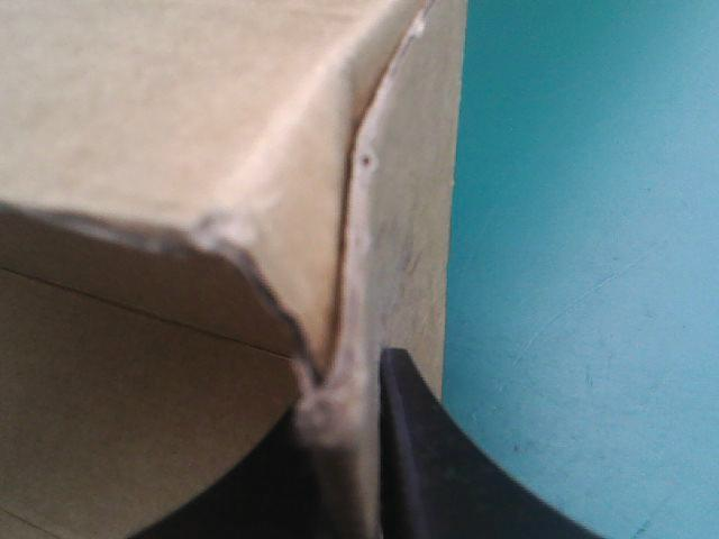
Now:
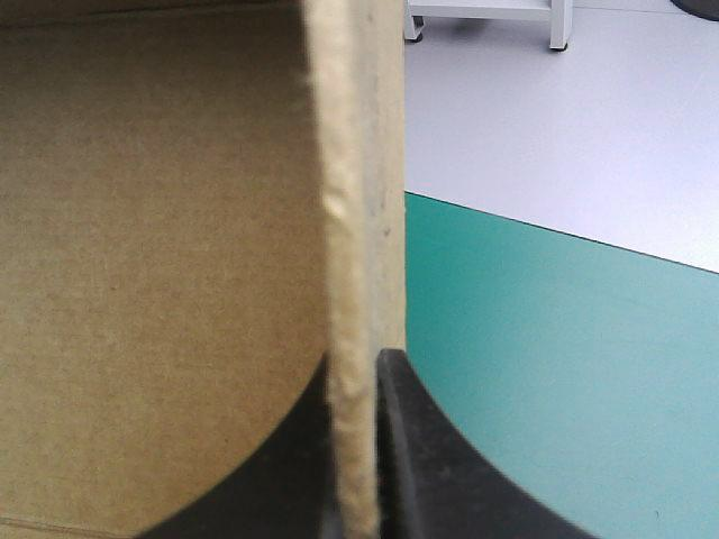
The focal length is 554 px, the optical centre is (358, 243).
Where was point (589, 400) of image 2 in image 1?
out of view
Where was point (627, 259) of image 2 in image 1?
out of view
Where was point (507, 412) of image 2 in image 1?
[616, 45]
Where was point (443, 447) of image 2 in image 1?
on the gripper
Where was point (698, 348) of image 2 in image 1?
out of view
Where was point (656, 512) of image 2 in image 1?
out of view
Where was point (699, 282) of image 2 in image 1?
out of view
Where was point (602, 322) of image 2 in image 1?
out of view
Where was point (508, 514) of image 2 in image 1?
on the gripper
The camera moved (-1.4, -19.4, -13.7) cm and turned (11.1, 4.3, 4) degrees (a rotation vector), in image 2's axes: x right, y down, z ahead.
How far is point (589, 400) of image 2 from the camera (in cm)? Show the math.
In image 1: out of view, so can't triangulate
Depth ≈ 45.1 cm
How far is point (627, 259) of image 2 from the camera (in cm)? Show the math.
In image 1: out of view, so can't triangulate
Depth ≈ 51.9 cm
